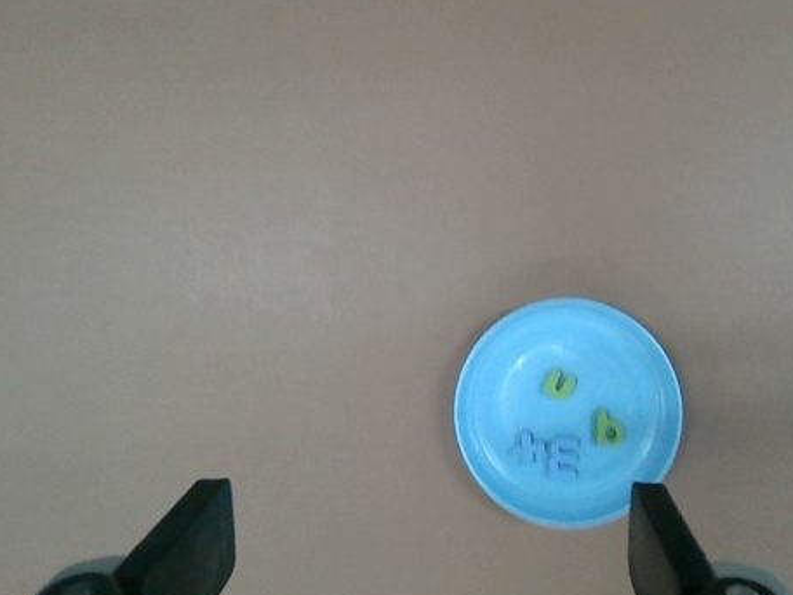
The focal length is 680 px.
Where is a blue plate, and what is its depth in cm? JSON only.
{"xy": [569, 414], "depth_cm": 61.1}
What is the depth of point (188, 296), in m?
0.632
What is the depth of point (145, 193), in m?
0.638
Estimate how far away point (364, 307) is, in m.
0.627
